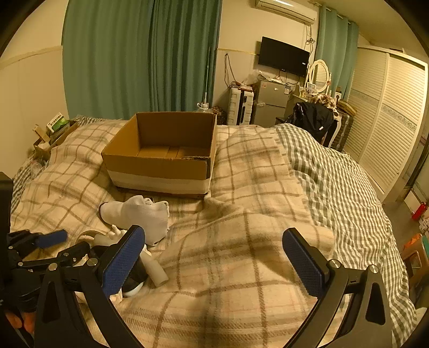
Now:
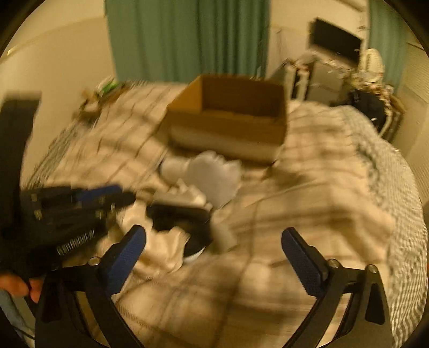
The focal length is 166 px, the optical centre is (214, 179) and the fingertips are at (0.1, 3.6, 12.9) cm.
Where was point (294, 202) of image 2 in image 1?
[214, 236]
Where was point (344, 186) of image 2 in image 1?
[274, 209]
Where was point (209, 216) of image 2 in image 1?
[138, 256]
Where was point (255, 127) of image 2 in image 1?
[181, 163]
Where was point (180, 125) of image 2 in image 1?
[115, 169]
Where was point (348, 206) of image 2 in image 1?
[266, 234]
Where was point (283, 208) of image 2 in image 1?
[204, 243]
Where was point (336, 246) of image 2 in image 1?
[258, 273]
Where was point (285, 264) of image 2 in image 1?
[207, 294]
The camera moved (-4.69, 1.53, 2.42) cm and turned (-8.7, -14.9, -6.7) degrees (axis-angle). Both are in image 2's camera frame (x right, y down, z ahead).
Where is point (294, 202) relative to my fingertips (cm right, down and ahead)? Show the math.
Match in image 1: (214, 236)
Lens distortion: too large to triangulate
Depth by eye ≈ 17.4 cm
Right of the camera ≈ 9.2 cm
Down from the camera ≈ 2.7 cm
From the fingertips = (right, down, depth) - fingertips = (9.2, 2.7, 17.4) - (0.1, 3.6, 12.9) = (9.1, -0.9, 4.5) cm
Is that point where the fingertips would close? no
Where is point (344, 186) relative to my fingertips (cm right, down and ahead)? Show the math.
Match in image 1: (274, 209)
Lens distortion: too large to triangulate
Depth by eye ≈ 19.7 cm
Right of the camera ≈ 19.9 cm
Down from the camera ≈ 1.0 cm
From the fingertips = (right, down, depth) - fingertips = (19.9, 1.0, 19.7) - (0.1, 3.6, 12.9) = (19.8, -2.6, 6.8) cm
Is that point where the fingertips would close? no
